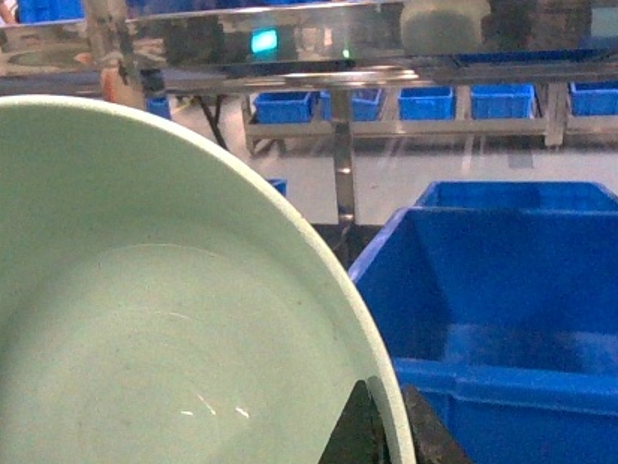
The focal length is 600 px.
- distant one of the surface at (x=497, y=440), the surface at (x=216, y=368): The surface at (x=497, y=440)
- the surface at (x=252, y=298) camera distance: 11.5 centimeters
- distance the surface at (x=216, y=368) to the surface at (x=419, y=439): 5.4 centimeters
